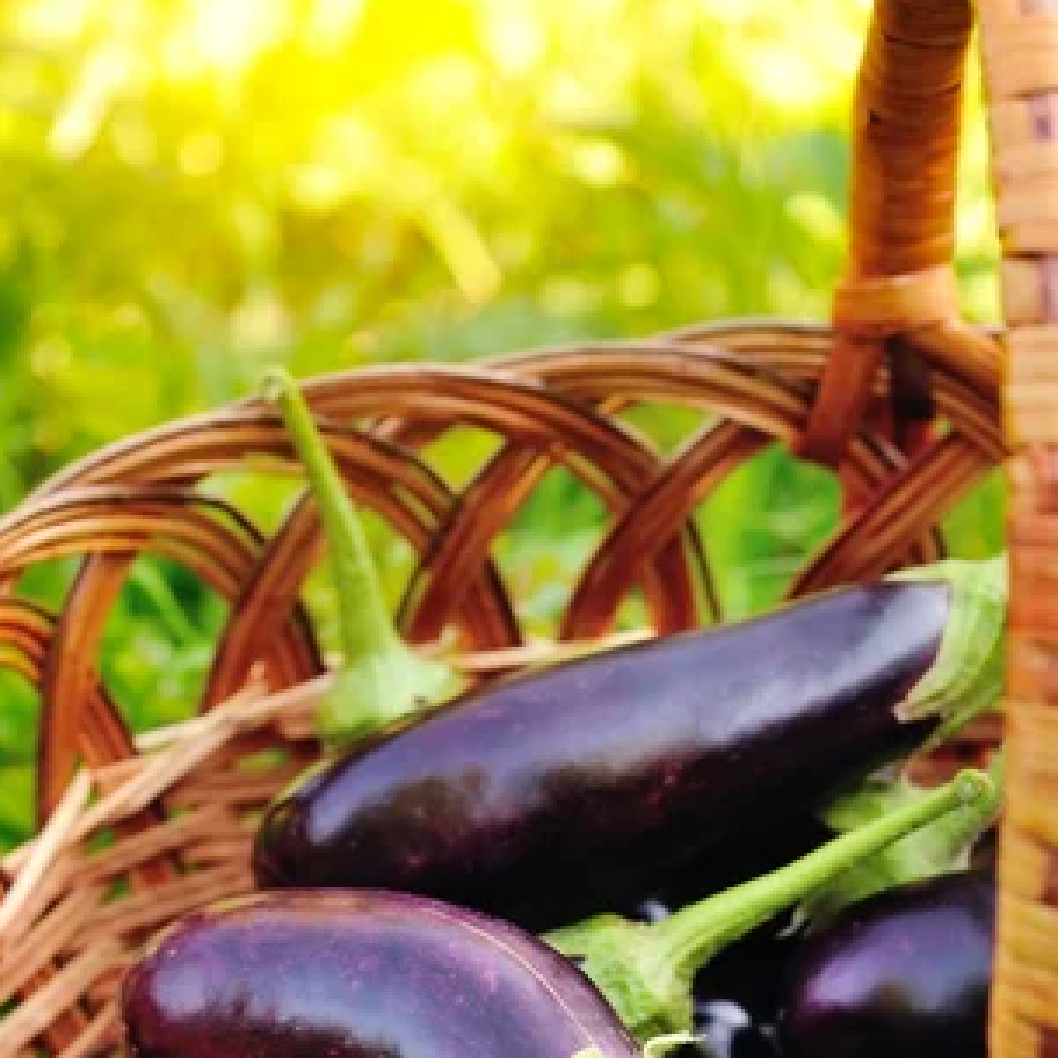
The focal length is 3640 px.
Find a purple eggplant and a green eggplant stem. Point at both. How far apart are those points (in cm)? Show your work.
Purple eggplant: pixel (645, 753), depth ≈ 85.0 cm
Green eggplant stem: pixel (736, 913), depth ≈ 83.8 cm
Gap across the image ≈ 4.3 cm
Depth gap = 85.0 − 83.8 = 1.2 cm
Distance = √(gap across the image² + depth gap²) = √(4.3² + 1.2²) = 4.5 cm
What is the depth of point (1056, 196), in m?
0.655
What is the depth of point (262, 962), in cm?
80.2
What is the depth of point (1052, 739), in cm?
64.2
